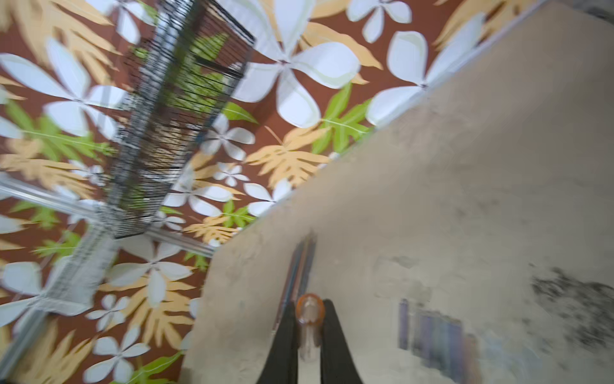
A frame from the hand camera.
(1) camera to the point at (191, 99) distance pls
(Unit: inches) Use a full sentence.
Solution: The point at (191, 99) is at a depth of 17.5 inches.
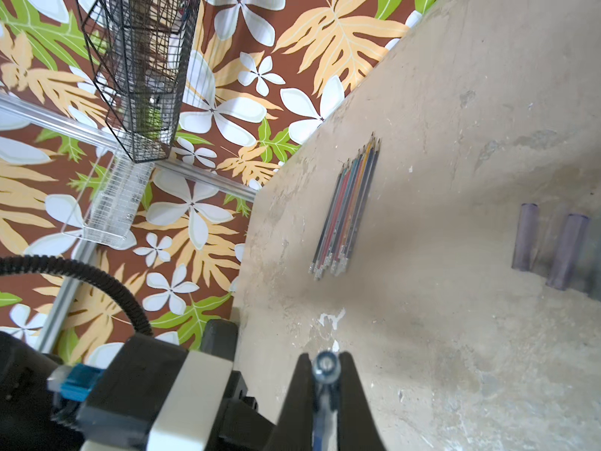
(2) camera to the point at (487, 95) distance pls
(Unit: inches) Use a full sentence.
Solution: The point at (487, 95) is at a depth of 9.1 inches.
